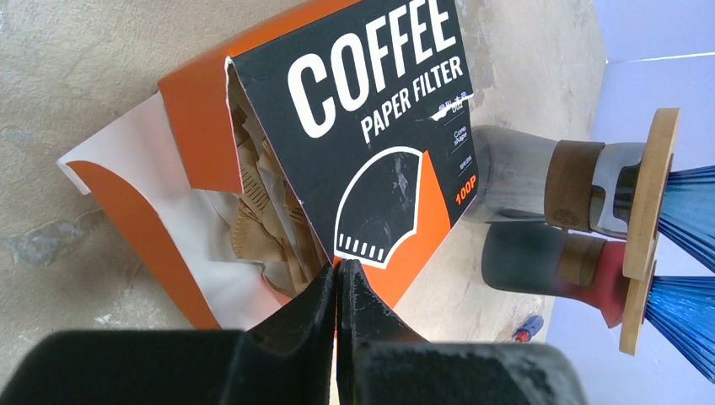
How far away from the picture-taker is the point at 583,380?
27.34 inches

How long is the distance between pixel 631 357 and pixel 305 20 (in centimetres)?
81.4

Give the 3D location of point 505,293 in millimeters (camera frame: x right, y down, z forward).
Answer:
(186, 114, 471)

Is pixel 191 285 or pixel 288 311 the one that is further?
pixel 191 285

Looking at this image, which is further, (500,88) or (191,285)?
(500,88)

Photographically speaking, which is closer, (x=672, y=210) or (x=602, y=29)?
(x=672, y=210)

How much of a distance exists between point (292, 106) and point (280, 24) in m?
0.025

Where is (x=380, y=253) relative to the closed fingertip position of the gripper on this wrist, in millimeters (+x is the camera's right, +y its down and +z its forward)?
(16, -4, 9)

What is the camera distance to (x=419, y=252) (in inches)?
7.12

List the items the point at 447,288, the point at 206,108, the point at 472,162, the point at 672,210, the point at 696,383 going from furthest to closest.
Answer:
the point at 696,383 > the point at 447,288 > the point at 672,210 > the point at 472,162 > the point at 206,108

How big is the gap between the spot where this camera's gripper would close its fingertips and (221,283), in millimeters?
54

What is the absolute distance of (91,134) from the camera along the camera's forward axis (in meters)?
0.118

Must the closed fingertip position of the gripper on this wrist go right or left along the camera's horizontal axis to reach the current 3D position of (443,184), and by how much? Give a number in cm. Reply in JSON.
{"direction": "right", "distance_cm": 5.0}

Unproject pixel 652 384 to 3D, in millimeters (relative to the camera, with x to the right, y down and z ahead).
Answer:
(509, 314, 630)

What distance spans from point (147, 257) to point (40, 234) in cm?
3.2

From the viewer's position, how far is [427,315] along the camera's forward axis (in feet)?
1.038

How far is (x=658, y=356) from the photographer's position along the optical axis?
0.631 meters

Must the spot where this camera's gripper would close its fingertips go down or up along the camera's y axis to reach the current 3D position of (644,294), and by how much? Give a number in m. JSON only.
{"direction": "down", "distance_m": 0.046}

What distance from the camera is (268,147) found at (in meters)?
0.117

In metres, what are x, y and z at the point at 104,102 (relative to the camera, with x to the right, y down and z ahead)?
(-0.086, -0.034, 0.120)

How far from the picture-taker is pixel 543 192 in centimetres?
27.0

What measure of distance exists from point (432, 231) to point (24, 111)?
16.3 centimetres

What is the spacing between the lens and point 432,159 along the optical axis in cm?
17.8

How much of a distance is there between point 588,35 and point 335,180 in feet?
2.106

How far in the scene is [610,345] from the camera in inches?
26.70

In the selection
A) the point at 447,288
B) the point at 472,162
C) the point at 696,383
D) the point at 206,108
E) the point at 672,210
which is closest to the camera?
the point at 206,108

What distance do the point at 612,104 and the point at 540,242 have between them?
0.581 metres
